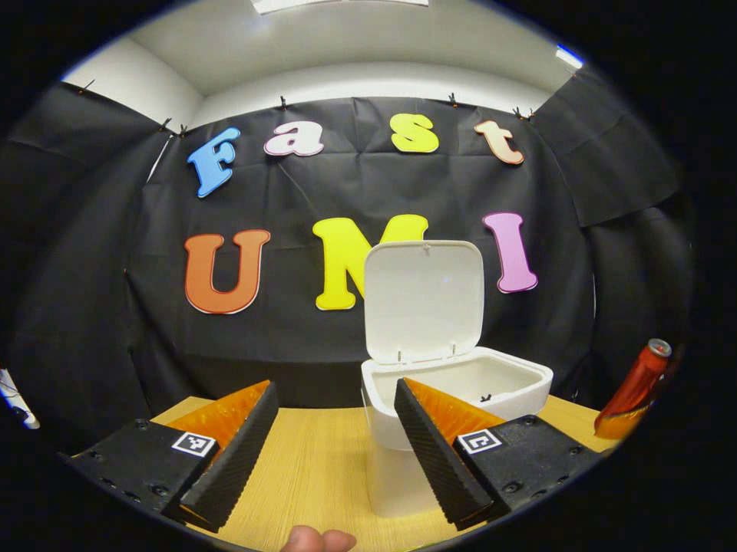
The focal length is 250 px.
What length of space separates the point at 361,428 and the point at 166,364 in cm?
64.5

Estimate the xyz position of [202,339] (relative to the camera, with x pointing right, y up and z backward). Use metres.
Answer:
(-0.480, -0.212, -0.575)

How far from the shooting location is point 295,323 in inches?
24.70

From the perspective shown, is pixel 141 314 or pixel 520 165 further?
pixel 520 165

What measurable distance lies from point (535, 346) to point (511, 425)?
802mm

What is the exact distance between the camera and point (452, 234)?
691mm

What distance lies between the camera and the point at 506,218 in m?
0.687

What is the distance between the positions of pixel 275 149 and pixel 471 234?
0.722m

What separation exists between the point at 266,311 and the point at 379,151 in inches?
26.98

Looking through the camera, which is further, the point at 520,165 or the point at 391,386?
the point at 520,165

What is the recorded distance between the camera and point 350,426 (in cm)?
49.4

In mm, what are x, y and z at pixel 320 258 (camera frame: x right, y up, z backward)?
(-132, 55, -669)

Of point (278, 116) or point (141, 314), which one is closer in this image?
point (141, 314)

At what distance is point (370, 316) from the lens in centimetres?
32.6

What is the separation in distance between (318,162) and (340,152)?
91 millimetres

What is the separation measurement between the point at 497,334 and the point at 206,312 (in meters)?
0.870

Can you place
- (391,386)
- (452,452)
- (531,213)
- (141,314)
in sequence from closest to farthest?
(452,452)
(391,386)
(141,314)
(531,213)

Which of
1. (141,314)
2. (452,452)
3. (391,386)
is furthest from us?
(141,314)

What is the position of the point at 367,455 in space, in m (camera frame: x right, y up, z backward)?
(0.012, -0.407, -0.367)

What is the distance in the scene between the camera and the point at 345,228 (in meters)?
0.683

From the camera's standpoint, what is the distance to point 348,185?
707mm

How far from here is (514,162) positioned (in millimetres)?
730

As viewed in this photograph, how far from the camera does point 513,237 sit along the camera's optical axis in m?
0.676
